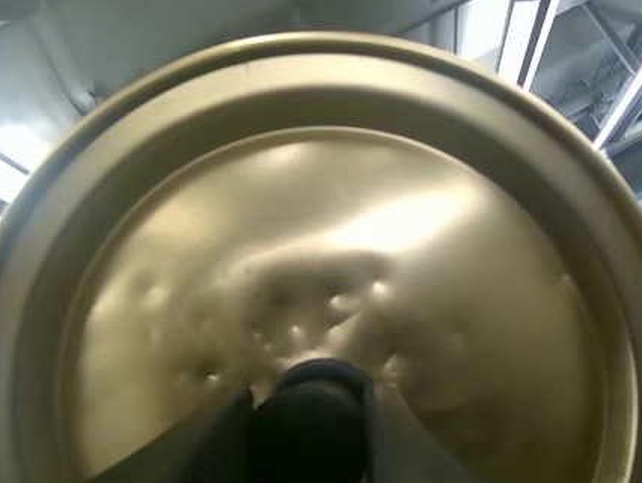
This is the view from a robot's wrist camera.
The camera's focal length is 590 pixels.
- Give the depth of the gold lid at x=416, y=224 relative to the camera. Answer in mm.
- The depth is 145 millimeters.
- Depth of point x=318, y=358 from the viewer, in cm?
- Looks like 14.4 centimeters.
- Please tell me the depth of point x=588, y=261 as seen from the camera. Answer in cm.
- Close to 13.5 centimeters.
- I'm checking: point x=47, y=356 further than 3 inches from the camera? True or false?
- true
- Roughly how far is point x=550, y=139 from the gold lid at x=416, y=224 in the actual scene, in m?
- The distance is about 0.038 meters.
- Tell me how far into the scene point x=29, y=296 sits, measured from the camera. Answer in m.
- 0.145 meters or so.
